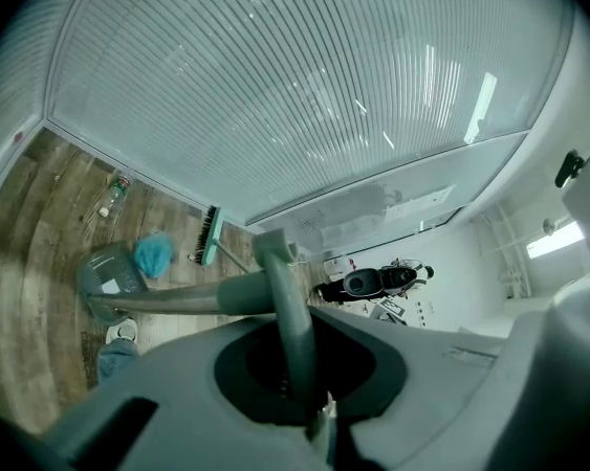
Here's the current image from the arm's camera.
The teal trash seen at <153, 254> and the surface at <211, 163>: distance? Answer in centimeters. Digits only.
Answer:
45.2
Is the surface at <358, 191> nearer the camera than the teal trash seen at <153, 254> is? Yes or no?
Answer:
no
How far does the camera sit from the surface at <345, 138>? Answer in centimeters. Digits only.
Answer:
60.5
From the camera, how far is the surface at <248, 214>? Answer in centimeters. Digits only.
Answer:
105.7
